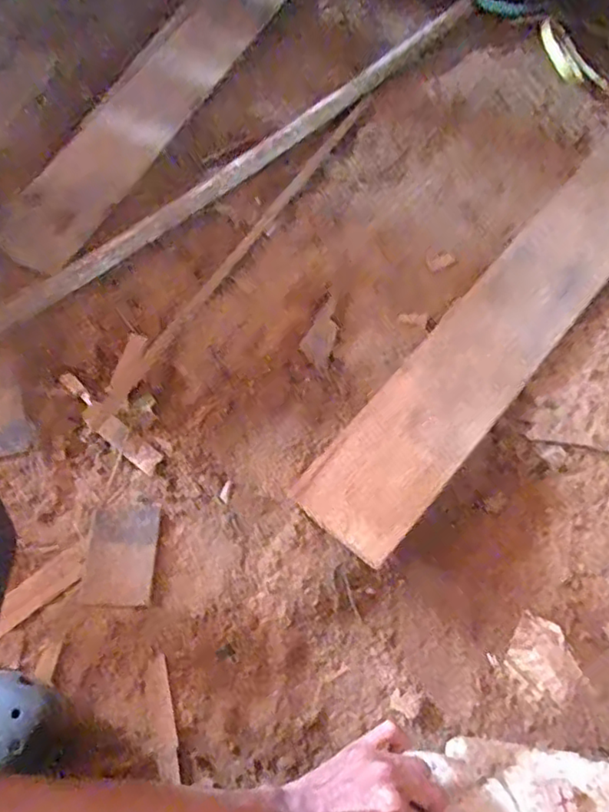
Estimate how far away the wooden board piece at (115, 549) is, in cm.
62.8
